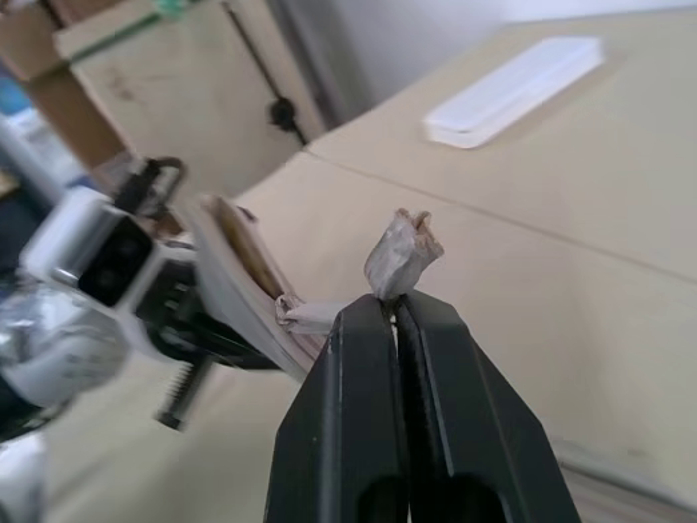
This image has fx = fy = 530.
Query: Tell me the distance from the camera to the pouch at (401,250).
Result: 9.3 cm
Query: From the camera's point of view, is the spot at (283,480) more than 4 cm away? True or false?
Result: true
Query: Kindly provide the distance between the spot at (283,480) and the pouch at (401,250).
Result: 4.6 cm
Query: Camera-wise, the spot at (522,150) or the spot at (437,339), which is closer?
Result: the spot at (437,339)
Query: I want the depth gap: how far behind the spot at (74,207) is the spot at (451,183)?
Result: 25.3 cm
